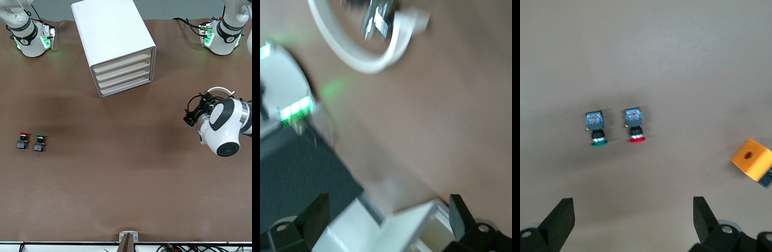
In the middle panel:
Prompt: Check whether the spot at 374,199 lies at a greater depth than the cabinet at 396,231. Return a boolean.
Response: true

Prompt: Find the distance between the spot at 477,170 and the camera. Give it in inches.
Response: 10.8 in

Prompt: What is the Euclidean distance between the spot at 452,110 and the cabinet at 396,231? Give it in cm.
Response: 33.2 cm

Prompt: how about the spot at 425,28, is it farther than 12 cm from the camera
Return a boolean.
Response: true

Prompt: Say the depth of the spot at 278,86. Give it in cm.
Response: 47.3 cm

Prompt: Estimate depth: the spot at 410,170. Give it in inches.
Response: 16.2 in

